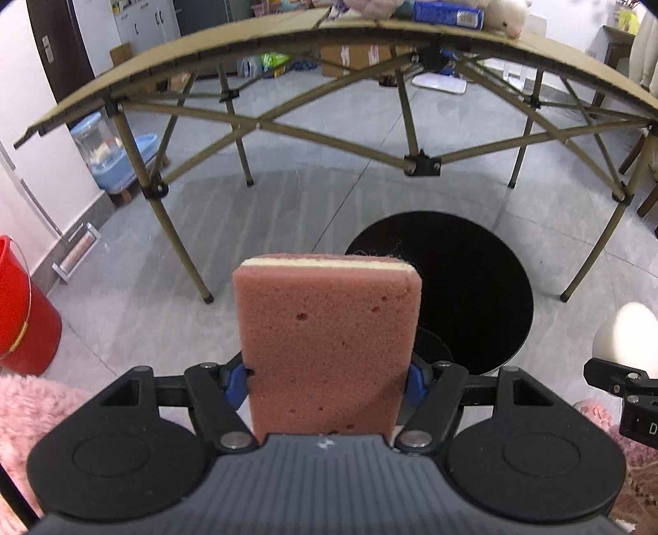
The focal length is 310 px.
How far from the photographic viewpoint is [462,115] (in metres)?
1.166

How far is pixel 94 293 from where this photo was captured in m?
0.689

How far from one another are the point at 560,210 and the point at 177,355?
1.123 m

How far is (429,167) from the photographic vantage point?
367mm

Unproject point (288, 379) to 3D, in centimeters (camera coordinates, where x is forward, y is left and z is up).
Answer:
(11.6, 1.6, -4.1)

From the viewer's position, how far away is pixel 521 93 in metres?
0.561

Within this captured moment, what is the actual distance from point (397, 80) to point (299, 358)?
1.603 feet

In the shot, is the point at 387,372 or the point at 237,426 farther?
the point at 387,372

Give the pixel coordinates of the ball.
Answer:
[624, 339]

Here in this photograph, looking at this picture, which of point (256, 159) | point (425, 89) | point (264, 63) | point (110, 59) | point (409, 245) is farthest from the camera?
point (110, 59)

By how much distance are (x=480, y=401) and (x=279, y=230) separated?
0.712 metres

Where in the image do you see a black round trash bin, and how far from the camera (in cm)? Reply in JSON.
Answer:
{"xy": [464, 288], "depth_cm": 41.6}

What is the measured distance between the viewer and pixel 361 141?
1016mm

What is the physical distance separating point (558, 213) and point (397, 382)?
956mm

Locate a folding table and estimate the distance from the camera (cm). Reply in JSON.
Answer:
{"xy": [206, 53], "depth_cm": 21.4}

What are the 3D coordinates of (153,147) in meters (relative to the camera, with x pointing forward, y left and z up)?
(0.976, 0.676, 0.493)

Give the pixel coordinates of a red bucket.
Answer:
[22, 305]

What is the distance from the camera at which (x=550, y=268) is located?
62.3 centimetres

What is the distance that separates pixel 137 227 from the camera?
33.04 inches

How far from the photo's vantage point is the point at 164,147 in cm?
43.5

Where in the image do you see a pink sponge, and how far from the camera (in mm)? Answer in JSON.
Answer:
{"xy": [326, 342], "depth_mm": 110}

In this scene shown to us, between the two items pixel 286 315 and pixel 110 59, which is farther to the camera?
pixel 110 59
